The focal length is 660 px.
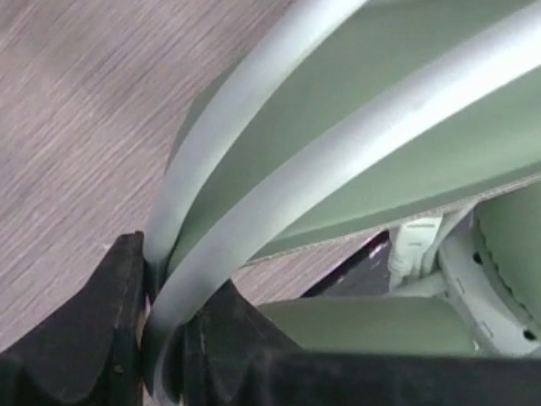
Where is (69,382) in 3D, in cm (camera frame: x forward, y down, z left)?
(6.8, 1.9, 2.1)

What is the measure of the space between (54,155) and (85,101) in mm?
33

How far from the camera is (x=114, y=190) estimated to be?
34.5 centimetres

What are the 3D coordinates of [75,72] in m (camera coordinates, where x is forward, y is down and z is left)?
(0.310, -0.063, 0.095)

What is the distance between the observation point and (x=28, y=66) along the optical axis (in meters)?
0.30

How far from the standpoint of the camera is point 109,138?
1.084 ft

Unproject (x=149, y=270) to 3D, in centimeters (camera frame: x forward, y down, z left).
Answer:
(11.3, 1.2, 2.1)

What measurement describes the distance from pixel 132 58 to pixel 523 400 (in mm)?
299

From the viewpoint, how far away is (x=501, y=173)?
0.11 metres

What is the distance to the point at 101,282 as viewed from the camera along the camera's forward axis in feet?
0.33

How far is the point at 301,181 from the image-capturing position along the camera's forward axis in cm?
8.6

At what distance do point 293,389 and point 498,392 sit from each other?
1.1 cm

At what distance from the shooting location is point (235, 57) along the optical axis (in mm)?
327

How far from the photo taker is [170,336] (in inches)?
4.02

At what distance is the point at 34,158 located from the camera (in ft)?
1.07

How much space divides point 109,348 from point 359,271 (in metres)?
0.34
